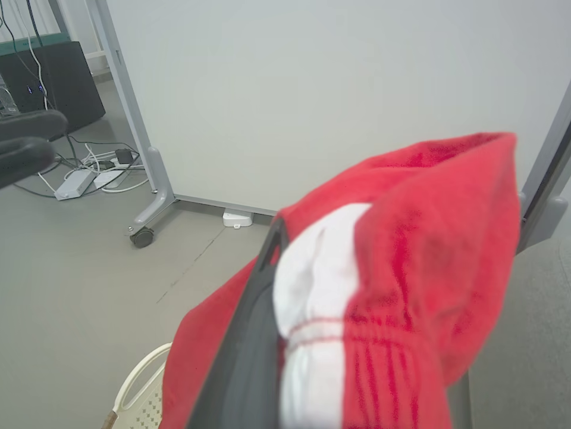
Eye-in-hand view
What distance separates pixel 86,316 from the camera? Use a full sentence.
The camera's distance to pixel 86,316 comes out to 692 mm.
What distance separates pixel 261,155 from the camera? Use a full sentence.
The camera's distance to pixel 261,155 comes out to 756 mm.
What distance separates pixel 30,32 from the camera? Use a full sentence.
The camera's distance to pixel 30,32 comes out to 1375 mm.
